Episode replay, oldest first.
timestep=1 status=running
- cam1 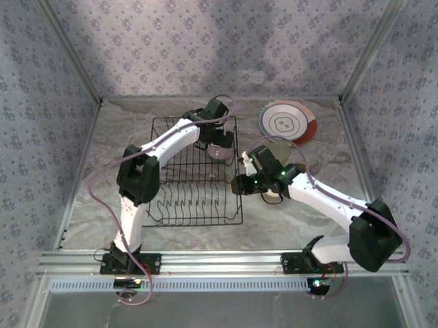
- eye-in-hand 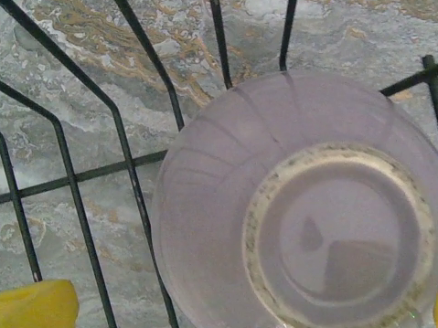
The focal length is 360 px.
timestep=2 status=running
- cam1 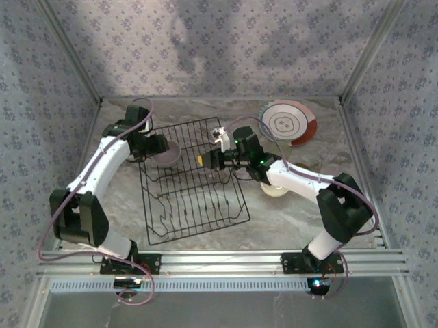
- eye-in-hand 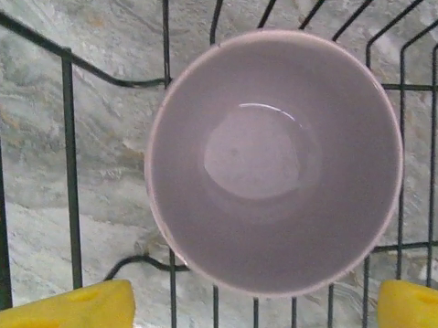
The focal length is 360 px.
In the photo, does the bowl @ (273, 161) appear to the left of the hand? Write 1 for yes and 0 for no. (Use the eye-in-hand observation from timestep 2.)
0
